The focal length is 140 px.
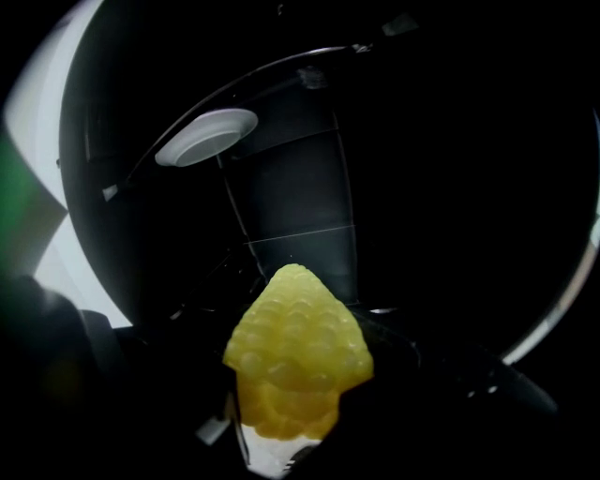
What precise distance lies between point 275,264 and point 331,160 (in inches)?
11.60

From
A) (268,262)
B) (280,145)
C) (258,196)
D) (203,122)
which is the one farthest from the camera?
(268,262)

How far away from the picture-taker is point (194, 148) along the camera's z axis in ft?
0.488

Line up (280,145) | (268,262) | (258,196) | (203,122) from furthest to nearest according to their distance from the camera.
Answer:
1. (268,262)
2. (258,196)
3. (280,145)
4. (203,122)

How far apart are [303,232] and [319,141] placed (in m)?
0.206

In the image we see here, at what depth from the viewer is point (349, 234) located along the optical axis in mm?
309

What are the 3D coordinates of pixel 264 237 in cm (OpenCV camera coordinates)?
(-9.4, 0.0, 36.4)

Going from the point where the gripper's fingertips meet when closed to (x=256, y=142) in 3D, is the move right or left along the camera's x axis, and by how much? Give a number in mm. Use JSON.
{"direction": "left", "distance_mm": 91}

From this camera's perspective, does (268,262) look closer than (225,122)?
No

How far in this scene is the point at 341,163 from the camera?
266 mm

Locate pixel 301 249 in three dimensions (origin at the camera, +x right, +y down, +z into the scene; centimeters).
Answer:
(0.2, 3.0, 35.1)

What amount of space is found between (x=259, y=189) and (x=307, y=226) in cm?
14.5

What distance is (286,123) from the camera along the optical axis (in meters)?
0.245

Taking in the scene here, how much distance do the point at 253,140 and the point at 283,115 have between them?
0.274 ft

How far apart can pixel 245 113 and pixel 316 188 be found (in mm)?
196

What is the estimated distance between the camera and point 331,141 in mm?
251

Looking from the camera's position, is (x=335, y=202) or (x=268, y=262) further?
(x=268, y=262)

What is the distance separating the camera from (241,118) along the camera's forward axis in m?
0.141

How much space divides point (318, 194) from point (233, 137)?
0.642 ft

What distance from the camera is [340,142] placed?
0.248m

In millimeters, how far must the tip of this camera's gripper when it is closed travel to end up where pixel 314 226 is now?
241

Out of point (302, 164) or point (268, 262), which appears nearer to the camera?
point (302, 164)

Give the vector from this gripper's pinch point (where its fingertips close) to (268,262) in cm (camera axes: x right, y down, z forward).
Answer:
(-8.3, 1.8, 28.4)

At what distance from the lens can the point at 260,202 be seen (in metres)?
0.330

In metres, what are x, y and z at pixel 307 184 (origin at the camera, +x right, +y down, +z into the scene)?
(0.016, -0.116, 0.296)

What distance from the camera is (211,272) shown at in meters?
0.263
